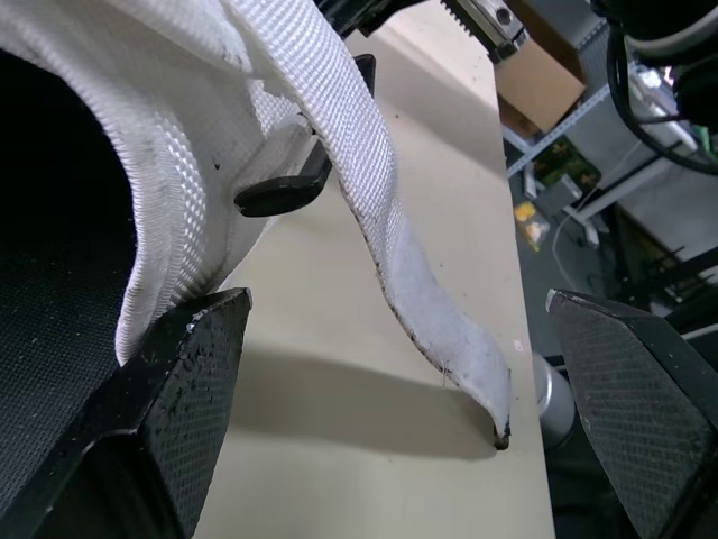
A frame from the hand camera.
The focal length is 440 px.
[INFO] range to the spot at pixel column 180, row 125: 6.8 cm.
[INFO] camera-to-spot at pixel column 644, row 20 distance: 20.8 cm.
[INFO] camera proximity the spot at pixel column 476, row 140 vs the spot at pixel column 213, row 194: The spot at pixel column 213, row 194.
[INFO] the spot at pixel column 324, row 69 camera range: 6.9 cm.
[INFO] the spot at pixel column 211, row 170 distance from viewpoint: 7.8 cm.
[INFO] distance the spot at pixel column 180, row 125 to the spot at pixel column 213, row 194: 1.5 cm.
